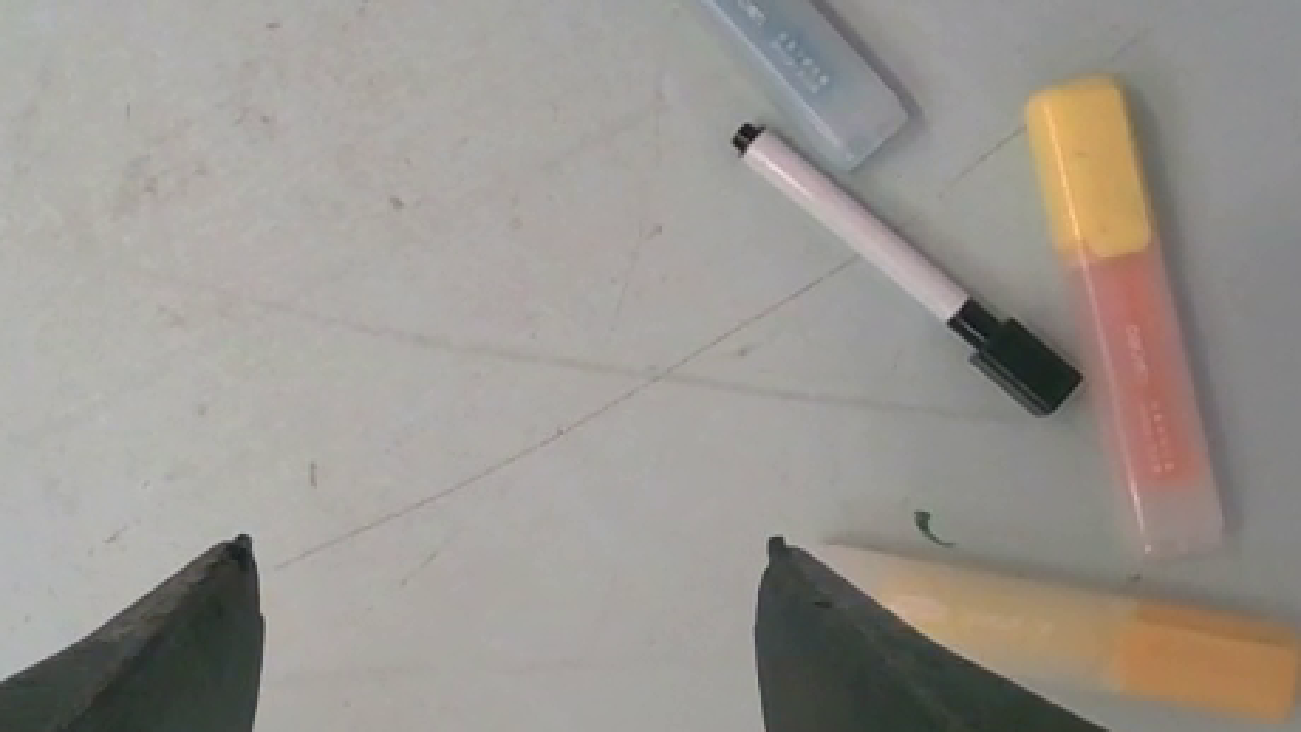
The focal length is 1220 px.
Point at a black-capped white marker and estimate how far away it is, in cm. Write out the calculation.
Position in the image: (1022, 360)
Endpoints: (742, 127), (1065, 401)
Apparent size = √((1065 − 742)² + (401 − 127)²) = 424 px
Real size ≈ 10.5 cm
Distance = focal length × real size ÷ apparent size = 1220 × 10.5 ÷ 424 = 30.2 cm
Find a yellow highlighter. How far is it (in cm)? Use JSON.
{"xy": [1053, 634], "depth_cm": 29.1}
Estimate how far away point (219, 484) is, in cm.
33.1
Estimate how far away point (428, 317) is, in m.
0.326
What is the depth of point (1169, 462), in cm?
29.0
